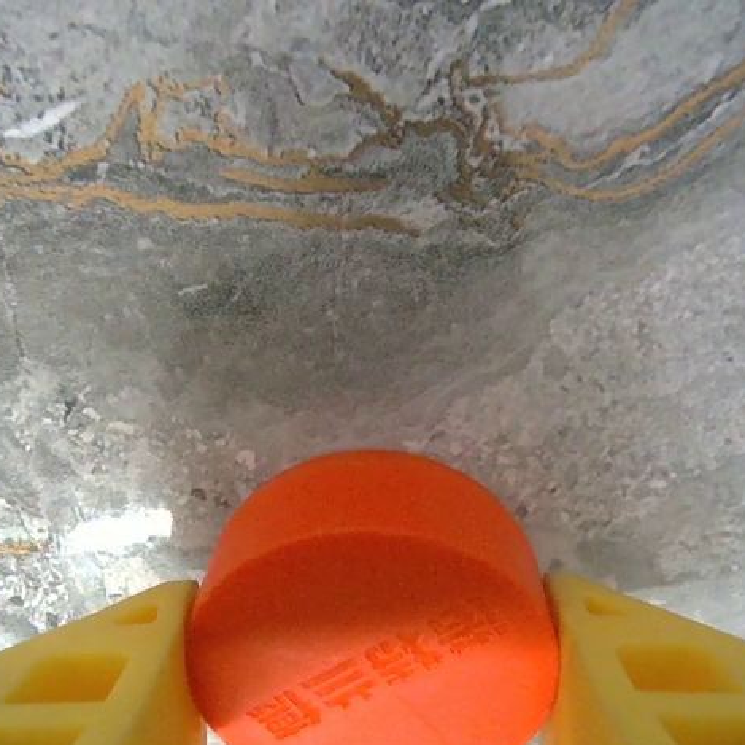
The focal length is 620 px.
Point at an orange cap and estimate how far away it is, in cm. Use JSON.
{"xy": [369, 620], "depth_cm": 7.8}
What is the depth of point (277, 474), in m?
0.092
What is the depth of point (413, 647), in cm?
8.0
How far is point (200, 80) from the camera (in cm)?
7.1
